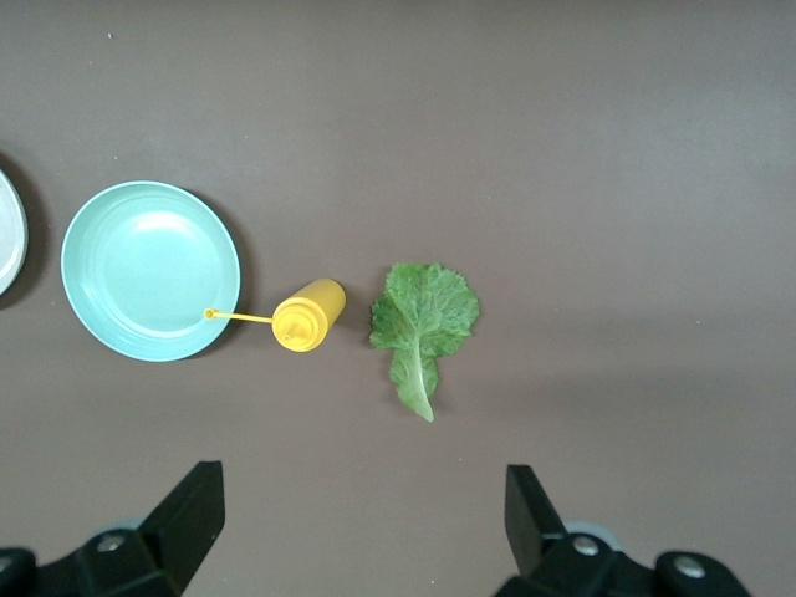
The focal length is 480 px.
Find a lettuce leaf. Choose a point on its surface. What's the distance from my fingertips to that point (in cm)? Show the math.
Where the fingertips would meet: at (369, 475), depth ≈ 16.4 cm
Lettuce leaf: at (427, 310), depth ≈ 52.9 cm
Ahead = object depth − fingertip depth = 52.9 − 16.4 = 36.5 cm
Right of the fingertips ≈ 3.9 cm
Down from the fingertips ≈ -4.9 cm
Distance = √(ahead² + right² + down²) = √(36.5² + 3.9² + (-4.9)²) = 37.0 cm
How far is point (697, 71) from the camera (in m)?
0.498
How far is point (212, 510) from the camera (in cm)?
14.2
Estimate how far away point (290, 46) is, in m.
0.504
